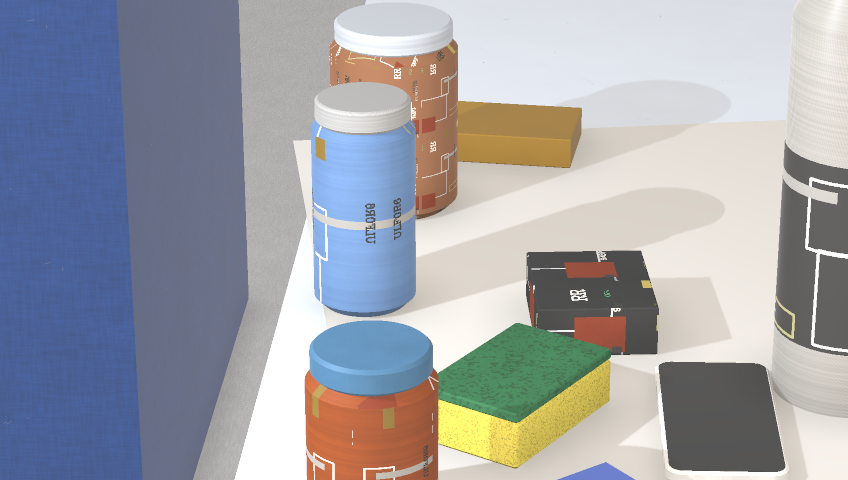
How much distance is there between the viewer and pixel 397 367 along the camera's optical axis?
1.244m

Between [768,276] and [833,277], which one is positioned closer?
[833,277]

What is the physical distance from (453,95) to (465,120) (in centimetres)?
13.7

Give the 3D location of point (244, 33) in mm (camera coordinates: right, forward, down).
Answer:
(-332, 4477, -382)

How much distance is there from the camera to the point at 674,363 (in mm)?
1461

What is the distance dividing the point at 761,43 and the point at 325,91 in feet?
2.096

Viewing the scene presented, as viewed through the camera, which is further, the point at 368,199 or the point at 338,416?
the point at 368,199

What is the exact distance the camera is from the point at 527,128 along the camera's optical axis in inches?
70.77

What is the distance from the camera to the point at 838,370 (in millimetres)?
1401

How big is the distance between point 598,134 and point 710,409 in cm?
48.1

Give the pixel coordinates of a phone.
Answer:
[719, 422]

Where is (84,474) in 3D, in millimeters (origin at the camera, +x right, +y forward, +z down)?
(-355, 2535, 246)

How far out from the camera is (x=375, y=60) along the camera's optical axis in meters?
1.643

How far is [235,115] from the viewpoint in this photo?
10.483 ft

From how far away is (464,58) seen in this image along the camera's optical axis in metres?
2.019

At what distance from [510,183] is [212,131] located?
50.26 inches

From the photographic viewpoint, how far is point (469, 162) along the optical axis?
5.891 feet

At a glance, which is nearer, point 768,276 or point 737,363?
point 737,363
